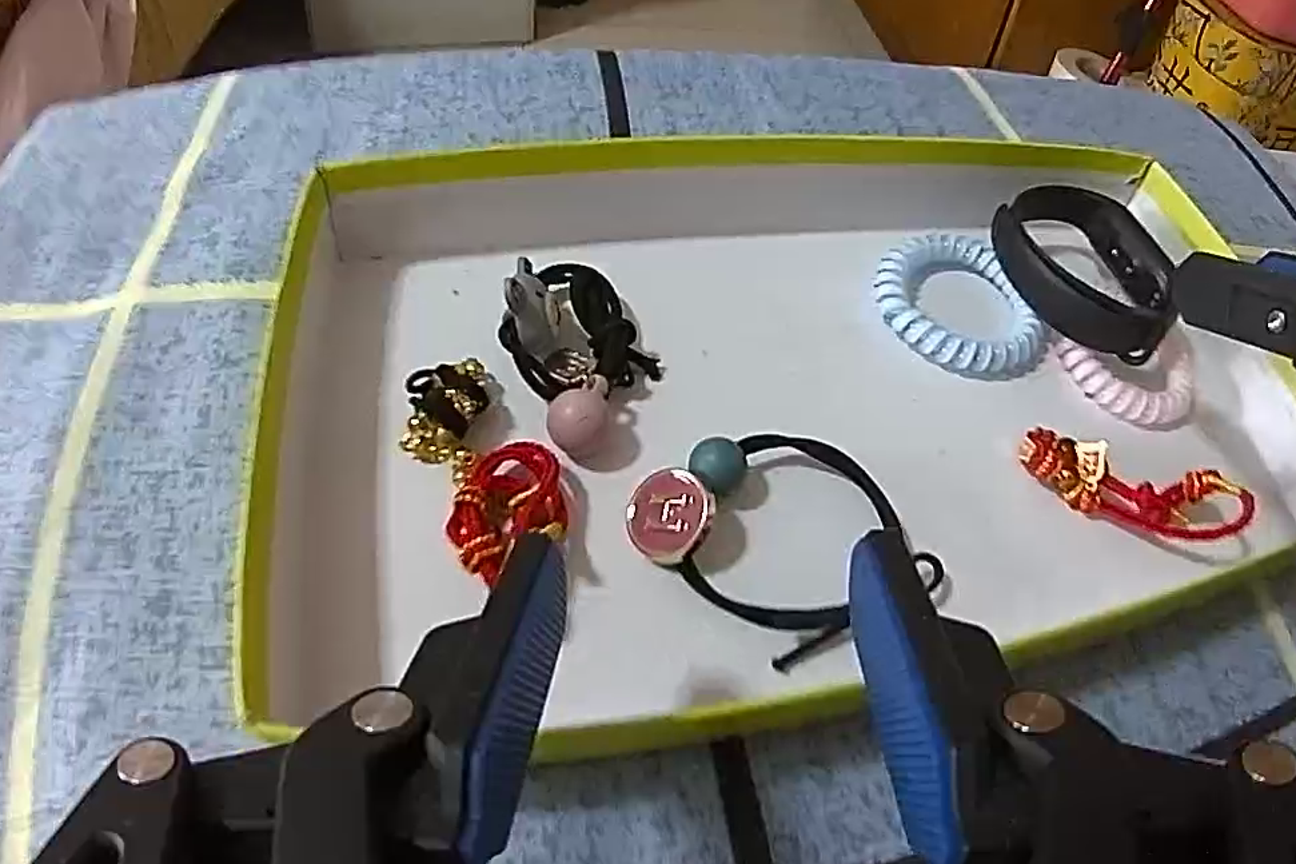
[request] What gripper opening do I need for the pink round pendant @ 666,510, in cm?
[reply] around 1.8 cm
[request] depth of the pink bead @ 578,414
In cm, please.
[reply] around 18.0 cm
